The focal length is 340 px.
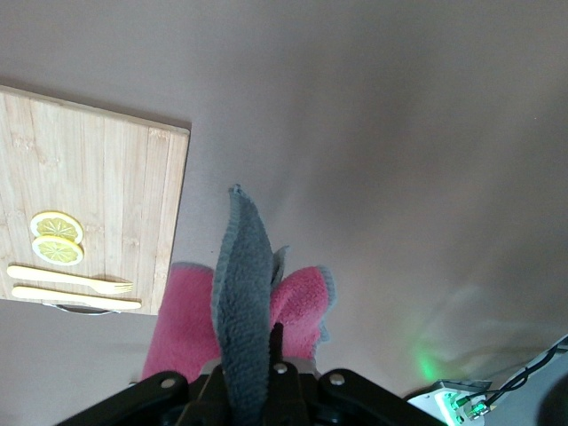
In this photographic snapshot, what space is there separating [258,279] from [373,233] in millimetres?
378

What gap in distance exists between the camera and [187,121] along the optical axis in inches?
14.47

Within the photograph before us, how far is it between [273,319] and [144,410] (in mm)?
67

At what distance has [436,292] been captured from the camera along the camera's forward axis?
1.823 ft

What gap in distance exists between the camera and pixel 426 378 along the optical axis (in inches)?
28.31

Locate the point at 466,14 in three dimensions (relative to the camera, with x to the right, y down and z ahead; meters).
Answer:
(0.173, -0.192, 0.326)

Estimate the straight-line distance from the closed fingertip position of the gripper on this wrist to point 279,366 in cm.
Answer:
4.6

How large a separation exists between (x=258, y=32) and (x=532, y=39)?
0.902ft

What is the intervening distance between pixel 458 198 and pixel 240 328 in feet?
1.38

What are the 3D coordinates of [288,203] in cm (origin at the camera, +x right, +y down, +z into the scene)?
(0.3, -1.3, 43.3)

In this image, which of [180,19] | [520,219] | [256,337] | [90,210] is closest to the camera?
[256,337]

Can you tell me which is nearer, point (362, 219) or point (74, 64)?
point (74, 64)

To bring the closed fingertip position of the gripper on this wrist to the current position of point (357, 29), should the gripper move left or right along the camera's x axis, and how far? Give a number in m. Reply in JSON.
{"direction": "right", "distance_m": 0.079}

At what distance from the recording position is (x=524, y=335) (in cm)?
64.5

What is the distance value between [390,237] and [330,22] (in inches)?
11.19

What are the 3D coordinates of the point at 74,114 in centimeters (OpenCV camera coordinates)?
(-20.8, -9.9, 33.5)

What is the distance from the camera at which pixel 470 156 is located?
419 millimetres

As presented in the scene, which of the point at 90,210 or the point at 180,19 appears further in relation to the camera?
the point at 90,210

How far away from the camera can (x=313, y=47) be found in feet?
1.10

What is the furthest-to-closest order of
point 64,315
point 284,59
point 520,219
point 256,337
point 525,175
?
point 64,315, point 520,219, point 525,175, point 284,59, point 256,337

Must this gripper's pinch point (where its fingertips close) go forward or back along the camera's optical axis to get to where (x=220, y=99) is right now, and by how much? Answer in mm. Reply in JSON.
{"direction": "forward", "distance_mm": 194}

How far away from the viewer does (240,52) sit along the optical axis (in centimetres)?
33.2

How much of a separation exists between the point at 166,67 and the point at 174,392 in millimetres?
316

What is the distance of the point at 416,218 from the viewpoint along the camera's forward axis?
0.46m

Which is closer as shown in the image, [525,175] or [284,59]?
[284,59]

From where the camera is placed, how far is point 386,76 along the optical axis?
1.168 ft

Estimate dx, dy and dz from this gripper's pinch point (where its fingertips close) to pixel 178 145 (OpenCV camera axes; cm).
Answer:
(-10.3, -13.2, 20.0)
